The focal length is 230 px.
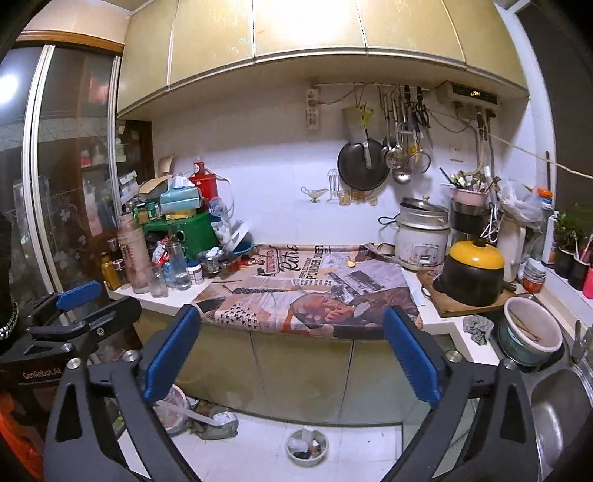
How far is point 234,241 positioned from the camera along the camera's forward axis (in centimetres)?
102.1

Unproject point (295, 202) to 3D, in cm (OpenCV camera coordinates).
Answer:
(2.7, -20.7, 109.2)

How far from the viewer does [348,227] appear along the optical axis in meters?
1.080

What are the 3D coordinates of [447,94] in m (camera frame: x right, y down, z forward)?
(0.693, -0.659, 0.653)

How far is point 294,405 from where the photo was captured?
2.732 ft

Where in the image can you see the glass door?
(70,177)

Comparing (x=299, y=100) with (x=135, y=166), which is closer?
(x=299, y=100)

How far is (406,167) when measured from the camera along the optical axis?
0.868 m

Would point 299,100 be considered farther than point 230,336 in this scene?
Yes

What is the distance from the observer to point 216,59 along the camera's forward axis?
63.2 centimetres

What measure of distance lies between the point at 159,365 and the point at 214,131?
3.957ft

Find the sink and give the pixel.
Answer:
(560,408)

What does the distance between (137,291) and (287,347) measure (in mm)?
661

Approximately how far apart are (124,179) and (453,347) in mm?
1677

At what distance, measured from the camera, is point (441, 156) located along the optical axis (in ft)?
2.791

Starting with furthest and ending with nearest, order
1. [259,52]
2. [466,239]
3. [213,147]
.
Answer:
[213,147], [466,239], [259,52]

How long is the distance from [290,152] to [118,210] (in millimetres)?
954

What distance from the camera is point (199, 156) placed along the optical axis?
3.605 ft

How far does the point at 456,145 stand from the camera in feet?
2.655
